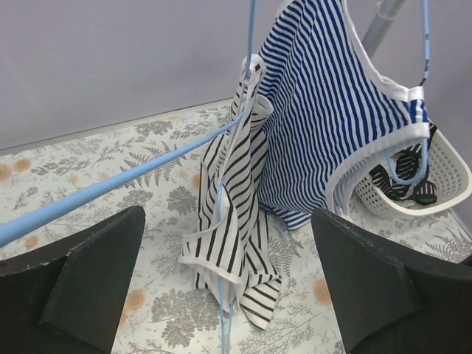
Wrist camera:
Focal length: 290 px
(1) The broad-striped garment at (340,113) stays put; if you carried the black-and-white striped garment at (228,248) there, would you move it right or left across the image?
Solution: Right
(2) Starting from the broad-striped garment at (340,113), which way in the image do you go to reach the black-and-white striped garment at (228,248): up or down?
Solution: Down
